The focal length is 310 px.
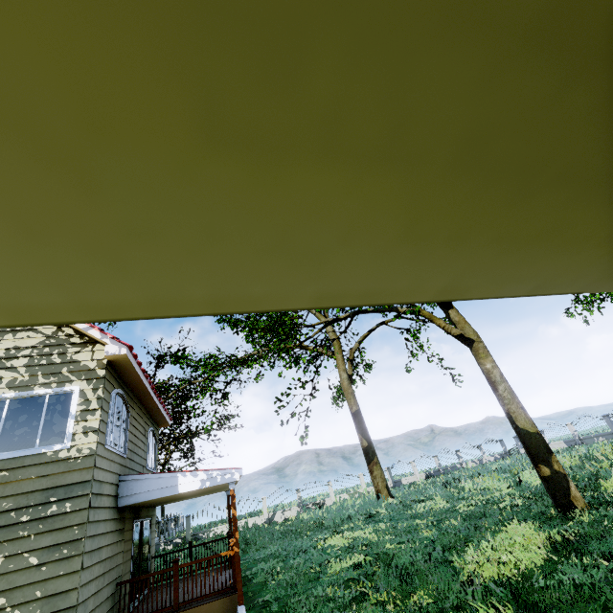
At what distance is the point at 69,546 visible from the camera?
19.3ft

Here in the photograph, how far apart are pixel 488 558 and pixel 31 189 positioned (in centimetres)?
1020

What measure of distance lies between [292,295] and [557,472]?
41.7 feet

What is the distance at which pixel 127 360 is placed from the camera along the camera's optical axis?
8070 millimetres

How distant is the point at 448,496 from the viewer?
18250 millimetres

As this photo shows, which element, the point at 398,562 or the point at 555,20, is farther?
the point at 398,562

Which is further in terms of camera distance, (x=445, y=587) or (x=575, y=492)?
(x=575, y=492)

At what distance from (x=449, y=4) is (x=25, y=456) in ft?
30.4

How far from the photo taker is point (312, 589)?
782cm

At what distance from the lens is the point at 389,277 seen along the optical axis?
1.01 metres

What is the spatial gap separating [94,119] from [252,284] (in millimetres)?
511

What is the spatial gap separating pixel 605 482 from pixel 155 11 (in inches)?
673

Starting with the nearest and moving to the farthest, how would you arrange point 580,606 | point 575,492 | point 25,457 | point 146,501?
point 580,606 < point 25,457 < point 146,501 < point 575,492

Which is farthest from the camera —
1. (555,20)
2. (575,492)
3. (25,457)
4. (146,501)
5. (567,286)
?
(575,492)

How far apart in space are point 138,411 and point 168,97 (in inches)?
484

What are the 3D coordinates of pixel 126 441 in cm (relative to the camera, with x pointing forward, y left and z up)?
(903, 529, -397)

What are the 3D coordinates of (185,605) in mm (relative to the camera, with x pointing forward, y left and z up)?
(7816, 3090, -7633)

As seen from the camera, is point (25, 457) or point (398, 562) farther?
point (398, 562)

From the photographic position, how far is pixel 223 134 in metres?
0.51

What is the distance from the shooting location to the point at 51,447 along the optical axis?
6.61 metres

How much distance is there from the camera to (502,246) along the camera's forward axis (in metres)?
0.99

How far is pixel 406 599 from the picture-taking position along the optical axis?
20.0 feet

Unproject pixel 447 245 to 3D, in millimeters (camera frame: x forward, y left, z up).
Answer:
(926, -427, 184)
